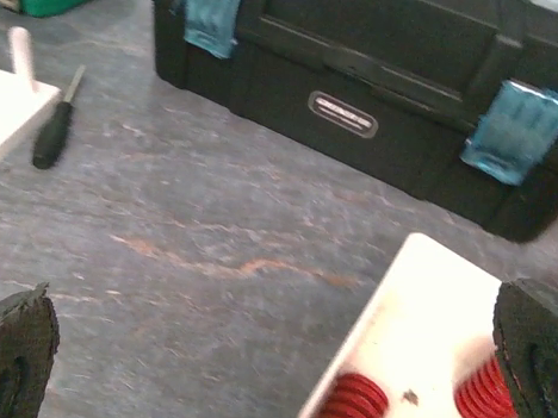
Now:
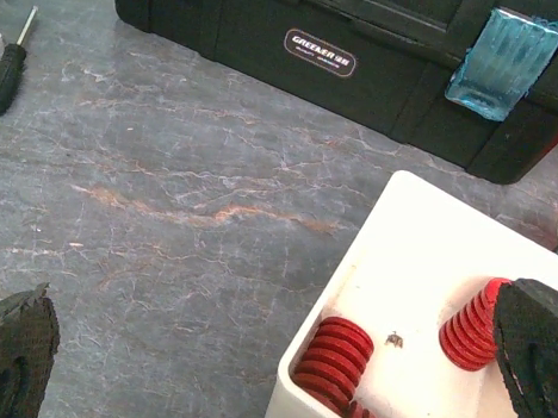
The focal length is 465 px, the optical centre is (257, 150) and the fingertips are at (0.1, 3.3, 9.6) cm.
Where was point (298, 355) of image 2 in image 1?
[316, 408]
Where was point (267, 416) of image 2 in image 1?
out of view
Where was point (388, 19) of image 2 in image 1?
[406, 87]
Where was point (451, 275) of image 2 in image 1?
[463, 331]
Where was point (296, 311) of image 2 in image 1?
[315, 364]
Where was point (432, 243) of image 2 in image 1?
[446, 302]
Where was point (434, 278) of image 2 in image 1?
[449, 336]
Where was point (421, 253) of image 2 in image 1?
[436, 311]
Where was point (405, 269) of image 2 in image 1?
[421, 327]
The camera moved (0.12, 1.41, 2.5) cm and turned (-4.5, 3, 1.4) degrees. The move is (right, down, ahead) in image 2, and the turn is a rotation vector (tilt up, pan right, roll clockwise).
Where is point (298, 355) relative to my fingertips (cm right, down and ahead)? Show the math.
Match in image 1: (316, 408)
Lens distortion: small
Without the rotation = (316, 408) rotated by (4.5, -3, -1.4) degrees = (295, 360)
Parallax in y = 360 - 355 = 5 px, too small to triangulate
Estimated depth ≈ 19.8 cm
Right of the camera = (x - centre x) * depth / focal length = (298 - 257) * 19.8 / 465 = 1.7 cm
Down from the camera = (y - centre y) * depth / focal length = (355 - 150) * 19.8 / 465 = 8.7 cm
Offset = (right, down, depth) - fingertips = (1.7, 8.7, 19.8) - (0.1, 3.3, 9.6) = (1.6, 5.4, 10.2) cm
Would closing now pinch that exact spot? no
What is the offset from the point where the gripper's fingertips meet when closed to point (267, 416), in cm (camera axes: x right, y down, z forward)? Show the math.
Match in image 1: out of view, so can't triangulate
Estimated depth ≈ 20.3 cm
Right of the camera = (x - centre x) * depth / focal length = (267 - 257) * 20.3 / 465 = 0.4 cm
Down from the camera = (y - centre y) * depth / focal length = (416 - 150) * 20.3 / 465 = 11.6 cm
Offset = (right, down, depth) - fingertips = (0.4, 11.6, 20.3) - (0.1, 3.3, 9.6) = (0.3, 8.3, 10.7) cm
Would closing now pinch that exact spot? no
